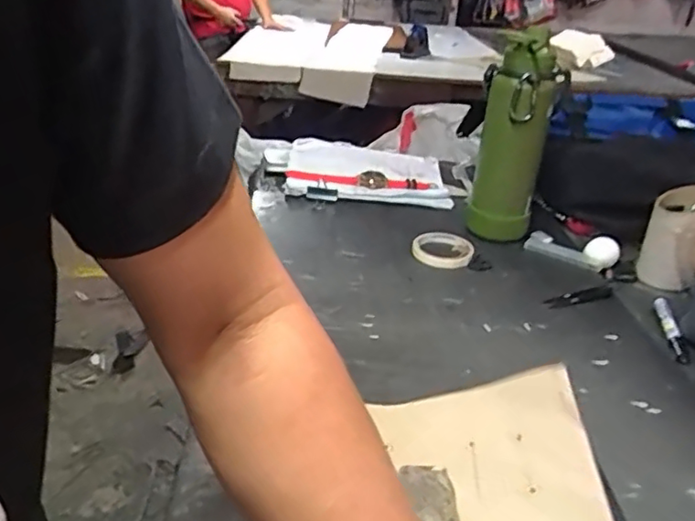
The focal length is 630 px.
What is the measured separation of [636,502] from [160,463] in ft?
4.475

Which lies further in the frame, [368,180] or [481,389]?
[368,180]

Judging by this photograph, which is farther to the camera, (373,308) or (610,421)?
(373,308)

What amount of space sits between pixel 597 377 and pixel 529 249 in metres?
0.324

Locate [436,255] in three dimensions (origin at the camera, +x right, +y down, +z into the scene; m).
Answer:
(0.126, -0.007, 0.885)

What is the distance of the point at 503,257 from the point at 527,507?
0.482 meters

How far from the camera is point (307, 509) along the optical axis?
0.285m

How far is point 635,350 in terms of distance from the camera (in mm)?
710

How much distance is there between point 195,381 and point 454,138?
1.432 meters

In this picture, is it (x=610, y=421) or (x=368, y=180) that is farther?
(x=368, y=180)

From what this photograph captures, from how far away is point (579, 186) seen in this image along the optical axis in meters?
0.989

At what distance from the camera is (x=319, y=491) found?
28.5 centimetres

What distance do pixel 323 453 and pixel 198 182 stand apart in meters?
0.134

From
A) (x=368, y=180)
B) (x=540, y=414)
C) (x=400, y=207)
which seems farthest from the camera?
(x=368, y=180)

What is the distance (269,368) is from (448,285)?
559 millimetres

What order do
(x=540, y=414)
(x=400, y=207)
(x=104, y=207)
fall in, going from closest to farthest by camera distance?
(x=104, y=207), (x=540, y=414), (x=400, y=207)

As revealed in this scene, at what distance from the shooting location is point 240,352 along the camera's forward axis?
0.297 metres

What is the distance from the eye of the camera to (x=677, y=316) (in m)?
0.792

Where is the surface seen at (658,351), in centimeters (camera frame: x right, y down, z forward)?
(36.8, 10.7, 73.9)

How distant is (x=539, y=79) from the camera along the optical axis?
0.883 meters

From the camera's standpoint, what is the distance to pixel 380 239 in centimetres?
94.7

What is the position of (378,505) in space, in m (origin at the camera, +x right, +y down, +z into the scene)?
(0.014, 0.113, 0.290)

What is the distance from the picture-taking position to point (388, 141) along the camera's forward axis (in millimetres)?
1894
